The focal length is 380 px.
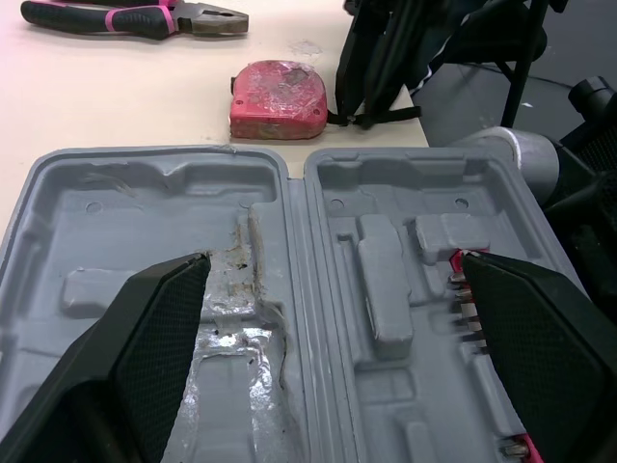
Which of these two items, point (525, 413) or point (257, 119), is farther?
point (257, 119)

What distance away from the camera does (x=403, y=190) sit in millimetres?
208

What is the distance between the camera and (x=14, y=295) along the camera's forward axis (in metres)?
0.153

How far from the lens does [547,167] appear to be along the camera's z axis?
23.2cm

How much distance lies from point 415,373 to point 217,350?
8.1 cm

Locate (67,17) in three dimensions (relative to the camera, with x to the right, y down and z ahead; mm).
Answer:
(-171, -157, 271)

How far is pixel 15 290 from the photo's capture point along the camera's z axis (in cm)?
15.4

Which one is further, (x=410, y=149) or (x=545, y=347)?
(x=410, y=149)

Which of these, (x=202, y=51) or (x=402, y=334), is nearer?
(x=402, y=334)

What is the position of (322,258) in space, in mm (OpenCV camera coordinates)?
(8, 11, 173)

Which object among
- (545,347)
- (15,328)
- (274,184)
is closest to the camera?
(545,347)

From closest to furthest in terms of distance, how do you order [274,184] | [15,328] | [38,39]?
1. [15,328]
2. [274,184]
3. [38,39]

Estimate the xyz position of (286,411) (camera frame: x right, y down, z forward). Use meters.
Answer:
(-0.007, 0.066, 0.142)

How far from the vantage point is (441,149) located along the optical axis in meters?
0.205

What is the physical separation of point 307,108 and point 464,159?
0.095 m

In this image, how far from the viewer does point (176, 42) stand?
28.4cm

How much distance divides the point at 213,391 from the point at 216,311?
1.28 inches

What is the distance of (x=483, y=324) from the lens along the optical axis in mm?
91

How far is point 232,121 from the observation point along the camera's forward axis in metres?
0.222

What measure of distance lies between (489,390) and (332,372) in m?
0.065

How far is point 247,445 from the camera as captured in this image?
136mm
